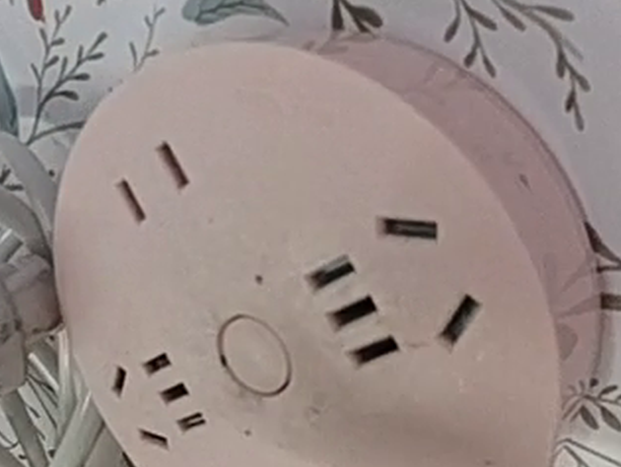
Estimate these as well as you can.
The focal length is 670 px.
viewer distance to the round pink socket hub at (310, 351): 4.0 inches
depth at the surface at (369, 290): 3.6 inches
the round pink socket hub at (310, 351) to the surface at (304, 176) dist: 1.1 inches
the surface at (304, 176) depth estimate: 3.6 inches
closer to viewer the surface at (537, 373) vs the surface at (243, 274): the surface at (537, 373)
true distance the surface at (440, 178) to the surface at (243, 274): 1.4 inches
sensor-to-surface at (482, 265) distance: 3.2 inches
